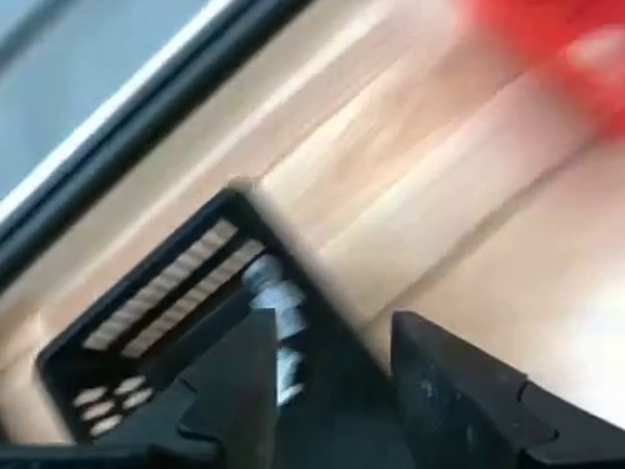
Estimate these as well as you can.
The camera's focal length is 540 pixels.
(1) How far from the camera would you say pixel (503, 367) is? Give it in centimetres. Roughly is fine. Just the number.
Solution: 8
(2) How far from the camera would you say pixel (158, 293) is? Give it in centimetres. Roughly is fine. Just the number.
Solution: 22
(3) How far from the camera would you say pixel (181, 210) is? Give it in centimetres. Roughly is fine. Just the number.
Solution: 27
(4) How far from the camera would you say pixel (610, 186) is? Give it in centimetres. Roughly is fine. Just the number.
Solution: 22
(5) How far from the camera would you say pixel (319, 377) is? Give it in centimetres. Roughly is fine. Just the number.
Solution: 23
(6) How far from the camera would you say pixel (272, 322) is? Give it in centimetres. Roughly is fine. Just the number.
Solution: 10
